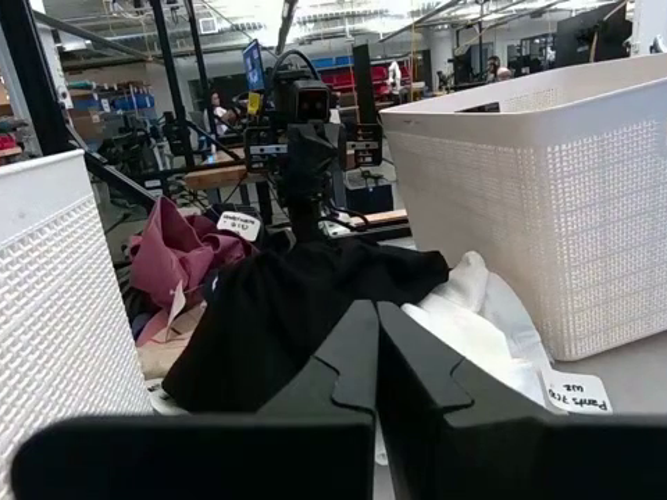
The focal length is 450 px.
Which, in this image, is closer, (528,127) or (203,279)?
(528,127)

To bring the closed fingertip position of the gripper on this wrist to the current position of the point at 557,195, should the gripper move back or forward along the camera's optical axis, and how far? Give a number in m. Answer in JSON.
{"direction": "forward", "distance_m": 0.222}

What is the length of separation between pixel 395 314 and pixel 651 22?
4.335 metres

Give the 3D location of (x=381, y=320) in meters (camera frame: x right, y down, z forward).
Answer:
(0.010, 0.014, 0.094)

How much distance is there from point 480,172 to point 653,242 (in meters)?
0.143

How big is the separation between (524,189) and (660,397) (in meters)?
0.185

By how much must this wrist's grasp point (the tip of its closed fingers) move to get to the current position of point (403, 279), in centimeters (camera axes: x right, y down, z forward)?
(5.1, 0.8, 28.8)

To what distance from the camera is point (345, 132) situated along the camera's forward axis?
571 millimetres

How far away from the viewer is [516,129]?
0.326 metres

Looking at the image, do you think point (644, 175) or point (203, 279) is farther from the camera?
point (203, 279)

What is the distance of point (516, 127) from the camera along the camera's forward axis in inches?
12.77

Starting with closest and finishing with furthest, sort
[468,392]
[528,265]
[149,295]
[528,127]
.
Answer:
1. [468,392]
2. [528,127]
3. [528,265]
4. [149,295]

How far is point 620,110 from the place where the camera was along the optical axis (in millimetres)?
308

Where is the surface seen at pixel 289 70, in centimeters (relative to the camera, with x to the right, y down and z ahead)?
(-6.0, -24.7, 61.9)

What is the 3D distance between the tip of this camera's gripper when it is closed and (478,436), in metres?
0.060

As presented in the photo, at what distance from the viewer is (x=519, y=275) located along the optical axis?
0.401 m

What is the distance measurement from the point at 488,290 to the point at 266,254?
193 mm

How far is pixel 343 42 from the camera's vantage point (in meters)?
4.793

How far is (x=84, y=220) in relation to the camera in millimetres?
264

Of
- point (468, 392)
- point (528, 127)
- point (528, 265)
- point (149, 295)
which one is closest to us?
point (468, 392)

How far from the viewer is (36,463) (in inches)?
1.37

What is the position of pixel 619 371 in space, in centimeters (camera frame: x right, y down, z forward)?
(23.3, 9.9, 36.7)

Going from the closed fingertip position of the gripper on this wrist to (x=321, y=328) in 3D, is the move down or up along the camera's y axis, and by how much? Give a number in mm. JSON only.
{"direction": "down", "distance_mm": 42}

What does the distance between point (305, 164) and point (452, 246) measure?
0.701 ft

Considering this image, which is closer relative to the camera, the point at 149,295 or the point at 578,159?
the point at 578,159

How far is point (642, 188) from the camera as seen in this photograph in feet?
1.086

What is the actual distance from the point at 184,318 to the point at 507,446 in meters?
0.430
